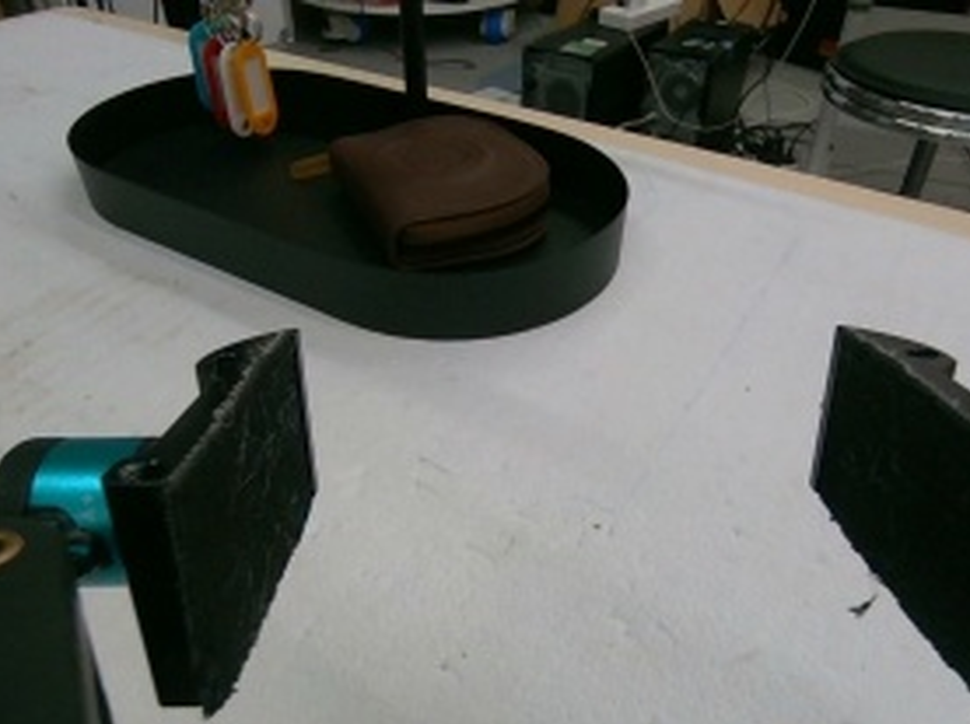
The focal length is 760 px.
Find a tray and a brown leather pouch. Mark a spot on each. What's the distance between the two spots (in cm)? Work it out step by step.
Tray: pixel (211, 222), depth: about 31.6 cm
Brown leather pouch: pixel (446, 180), depth: about 33.5 cm
Difference in the image plane: about 9.9 cm
Depth difference = 33.5 - 31.6 = 1.9 cm
Straight-line distance = sqrt(difference in the image plane^2 + depth difference^2) = sqrt(9.9^2 + 1.9^2) = 10.1 cm
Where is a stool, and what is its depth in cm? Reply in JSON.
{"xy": [943, 85], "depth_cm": 89.2}
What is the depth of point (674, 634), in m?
0.20
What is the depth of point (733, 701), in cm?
18.6
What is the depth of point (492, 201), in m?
0.32
